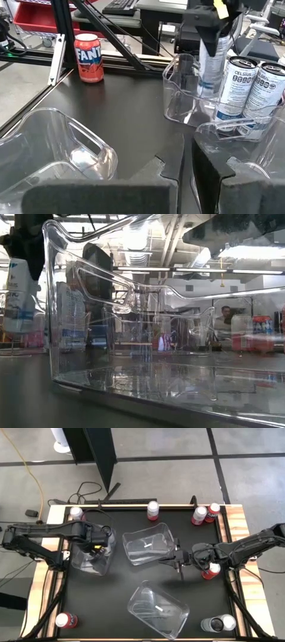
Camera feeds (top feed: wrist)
[INFO] the slim white soda can at (208, 56) horizontal side vs hand: right
[INFO] Own-frame vertical TCP shift toward the slim white soda can at (208, 56): up
[INFO] gripper advance to level with the slim white soda can at (208, 56) (cm): 31
